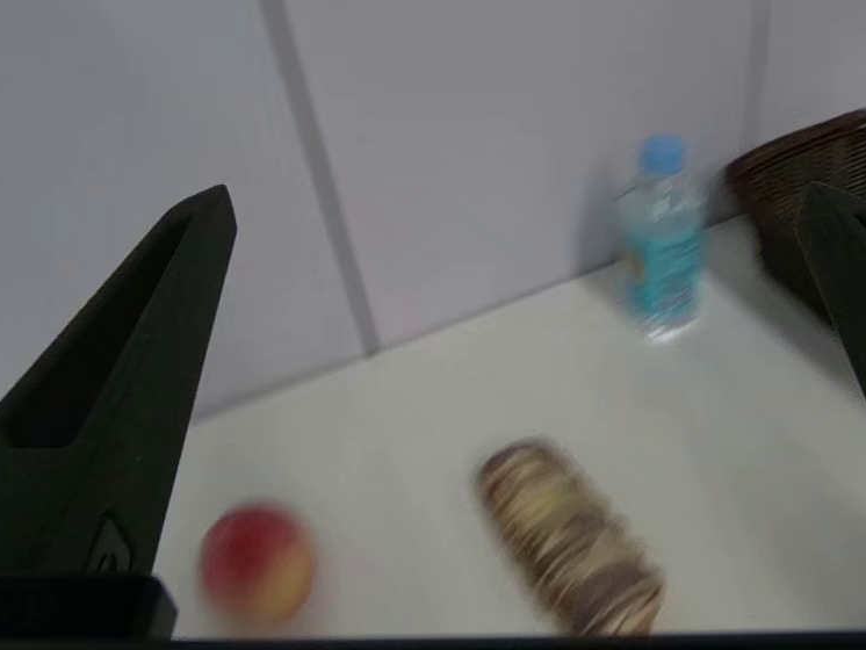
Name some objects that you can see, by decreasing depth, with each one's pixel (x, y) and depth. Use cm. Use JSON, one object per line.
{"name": "clear plastic water bottle", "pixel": [662, 216], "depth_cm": 57.3}
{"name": "red object", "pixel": [257, 560], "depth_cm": 45.8}
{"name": "brown striped bread roll", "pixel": [582, 562], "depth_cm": 44.5}

